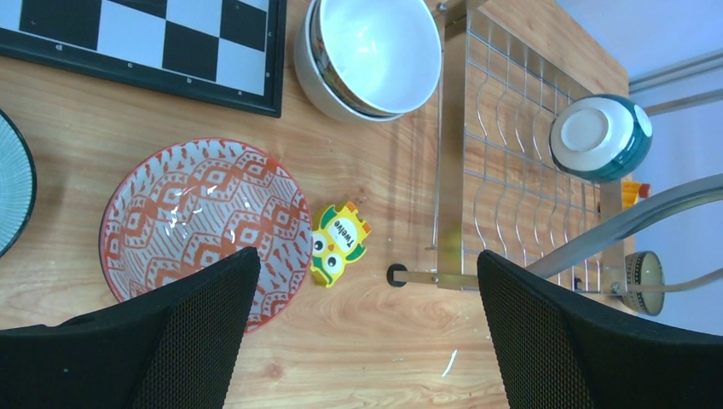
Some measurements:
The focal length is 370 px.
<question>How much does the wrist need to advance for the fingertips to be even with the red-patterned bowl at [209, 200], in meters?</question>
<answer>0.081 meters</answer>
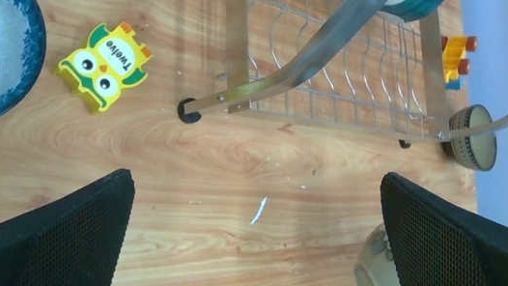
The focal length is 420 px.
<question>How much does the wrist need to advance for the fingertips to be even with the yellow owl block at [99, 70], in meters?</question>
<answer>0.155 meters</answer>
